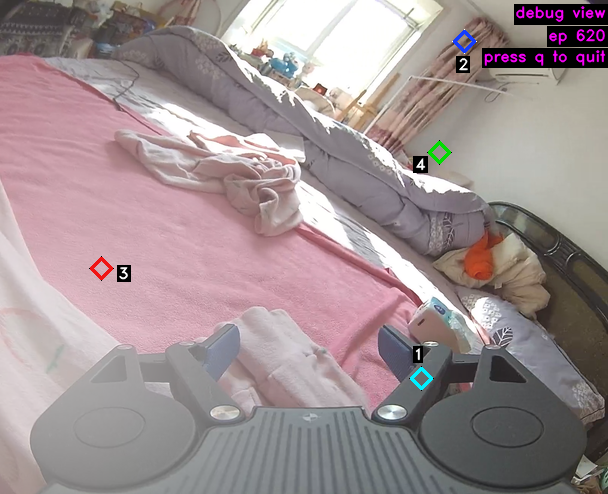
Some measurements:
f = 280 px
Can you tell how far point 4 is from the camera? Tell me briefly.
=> Estimated at 2249 millimeters.
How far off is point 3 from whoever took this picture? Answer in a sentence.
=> Point 3 sits about 164 millimeters away.
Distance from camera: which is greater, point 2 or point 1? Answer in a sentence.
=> Point 2 is deeper.
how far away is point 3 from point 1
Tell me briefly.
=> Looks like 205 millimeters.
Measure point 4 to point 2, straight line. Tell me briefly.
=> Around 1171 millimeters.
